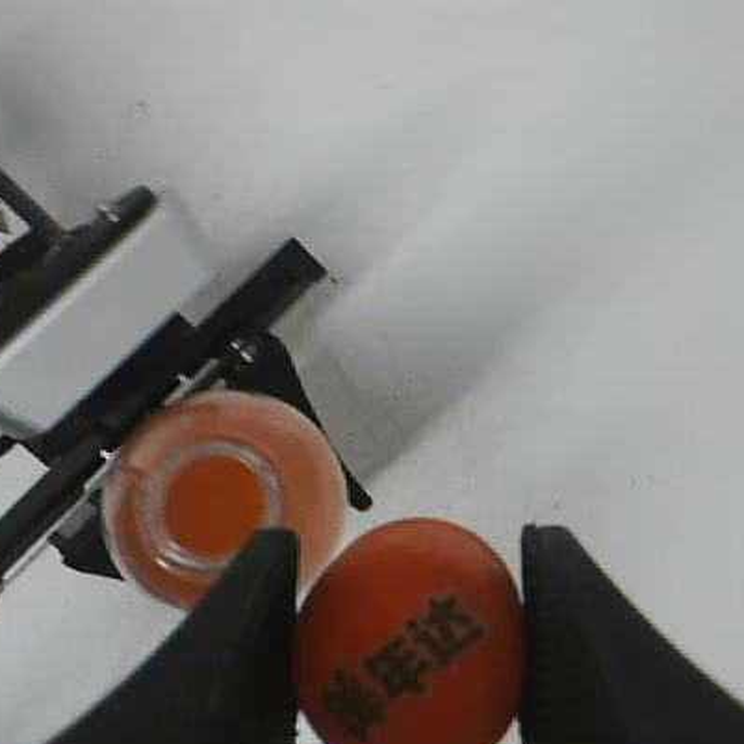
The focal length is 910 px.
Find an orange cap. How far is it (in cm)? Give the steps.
Position in the image: (412, 646)
Edge pixels: (295, 651), (522, 651)
Span in the image = 522 − 295 = 227 px
Physical span ≈ 2.7 cm
Depth = focal length × physical span / span in the image = 910 × 2.7 / 227 = 10.8 cm
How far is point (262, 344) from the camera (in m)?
0.310
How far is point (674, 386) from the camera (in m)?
0.437
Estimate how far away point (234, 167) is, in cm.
42.4
